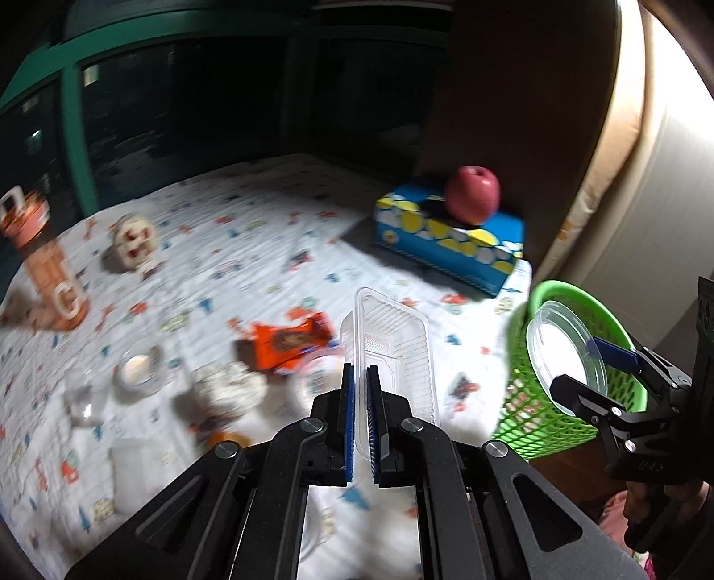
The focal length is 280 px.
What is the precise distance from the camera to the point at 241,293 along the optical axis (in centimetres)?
34.2

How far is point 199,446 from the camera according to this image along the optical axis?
0.663ft

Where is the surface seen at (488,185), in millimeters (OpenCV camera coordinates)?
(180, -161, 320)

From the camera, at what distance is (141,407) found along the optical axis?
0.693 ft

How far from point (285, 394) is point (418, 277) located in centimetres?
25.5

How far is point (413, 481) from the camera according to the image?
0.066 metres

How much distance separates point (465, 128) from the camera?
391 mm

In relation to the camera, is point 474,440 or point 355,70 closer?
point 474,440

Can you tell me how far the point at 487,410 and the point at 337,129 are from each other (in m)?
0.772

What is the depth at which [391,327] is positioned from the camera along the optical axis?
157mm

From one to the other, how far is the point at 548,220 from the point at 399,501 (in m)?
0.487

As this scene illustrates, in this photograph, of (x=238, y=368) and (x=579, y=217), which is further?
(x=579, y=217)

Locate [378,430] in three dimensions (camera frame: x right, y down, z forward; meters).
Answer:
(0.007, 0.039, 0.079)

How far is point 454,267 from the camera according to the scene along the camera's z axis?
39.2 cm

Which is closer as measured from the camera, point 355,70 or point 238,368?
point 238,368

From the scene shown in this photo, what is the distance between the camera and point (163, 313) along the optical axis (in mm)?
298

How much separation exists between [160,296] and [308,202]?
0.344 meters

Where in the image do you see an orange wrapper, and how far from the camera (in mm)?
[286, 344], 269 mm

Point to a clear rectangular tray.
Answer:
(393,353)
